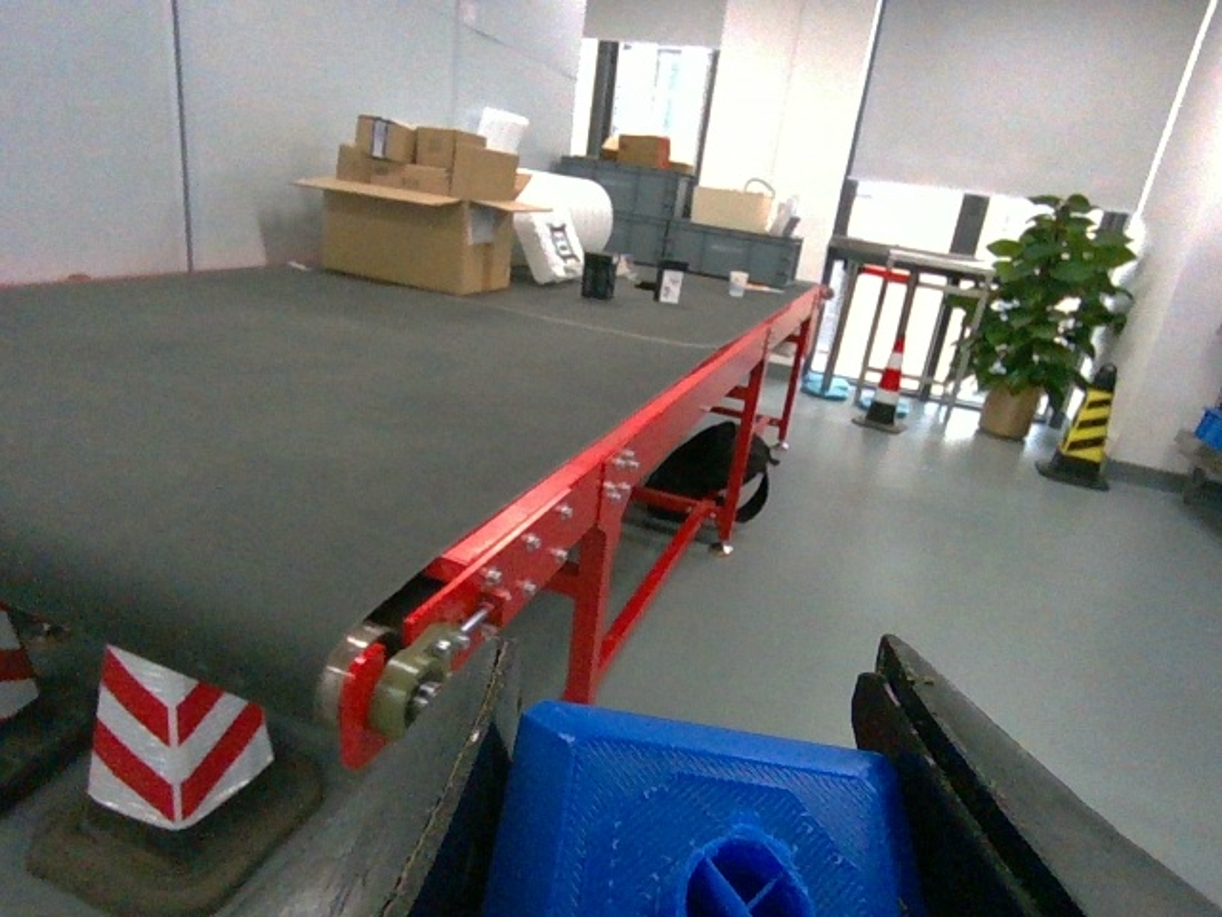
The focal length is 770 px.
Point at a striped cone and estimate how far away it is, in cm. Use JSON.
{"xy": [180, 744], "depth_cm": 117.1}
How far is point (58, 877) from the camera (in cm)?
119.7
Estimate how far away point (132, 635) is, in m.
0.641
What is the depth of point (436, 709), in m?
0.085
